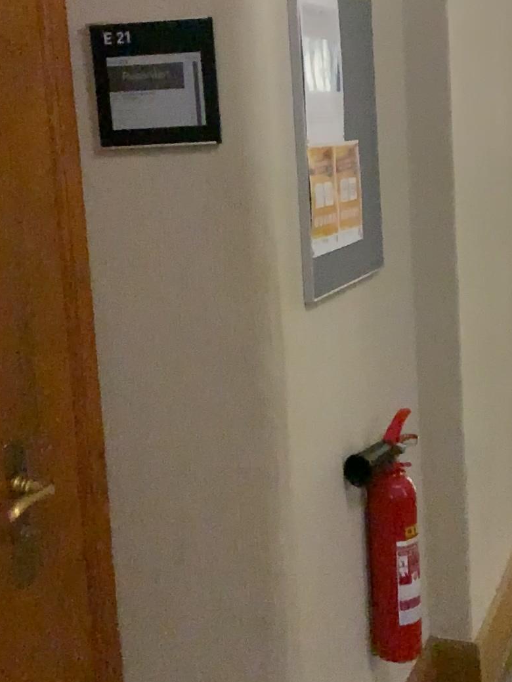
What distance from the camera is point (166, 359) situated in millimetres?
1855

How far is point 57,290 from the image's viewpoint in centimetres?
181

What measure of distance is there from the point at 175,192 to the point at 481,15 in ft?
4.89

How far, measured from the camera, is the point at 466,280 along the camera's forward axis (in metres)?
2.81

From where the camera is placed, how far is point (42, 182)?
1.75 metres

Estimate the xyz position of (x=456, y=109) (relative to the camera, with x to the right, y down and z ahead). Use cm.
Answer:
(52, -60, 262)

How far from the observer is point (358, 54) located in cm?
217

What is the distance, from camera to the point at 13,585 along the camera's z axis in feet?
5.54

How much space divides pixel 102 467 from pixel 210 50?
0.77 metres

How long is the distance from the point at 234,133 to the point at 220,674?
0.98 m

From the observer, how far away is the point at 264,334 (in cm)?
182

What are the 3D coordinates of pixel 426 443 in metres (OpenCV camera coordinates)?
(0.43, 0.25, 2.60)

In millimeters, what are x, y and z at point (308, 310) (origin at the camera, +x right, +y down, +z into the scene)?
(103, -60, 2042)

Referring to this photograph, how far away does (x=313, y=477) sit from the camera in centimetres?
208

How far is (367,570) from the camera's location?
225cm
